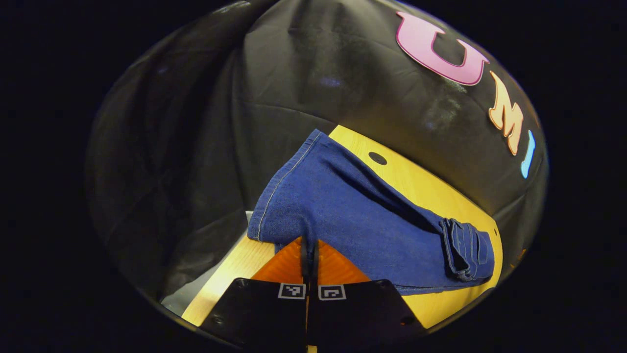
Distance, pixel column 411, row 93 to the wooden table at pixel column 426, row 181? Report lengths in m.
Answer:
0.296
Which is farther away in this picture, the wooden table at pixel column 426, row 181 or the jeans at pixel column 362, row 215?
Answer:
wooden table
Which has the lower depth value, pixel column 314, row 119 or pixel column 411, row 93?
Answer:
pixel column 411, row 93
Is distance camera to pixel column 216, row 222 smaller than 1m? Reply YES or NO.
Answer:
YES
Is the camera closer to pixel column 270, row 218 than to pixel column 335, row 116? Reply YES or NO.
Answer:
YES
So how far away from us is pixel column 326, row 88 in this picture? Report lengths in m.
Answer:
0.398
